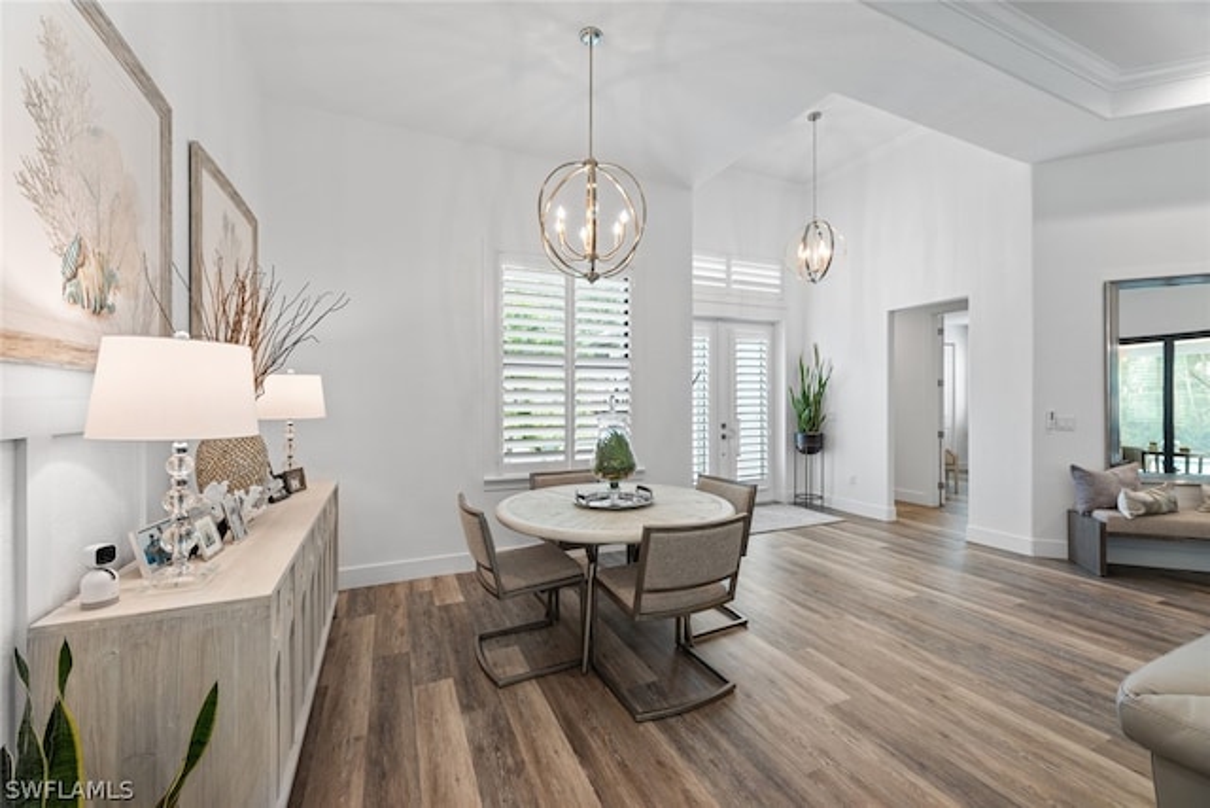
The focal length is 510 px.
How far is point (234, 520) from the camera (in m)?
1.77
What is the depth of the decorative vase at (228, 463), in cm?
203.9
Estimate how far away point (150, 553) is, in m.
1.38
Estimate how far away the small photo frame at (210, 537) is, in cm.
154.4
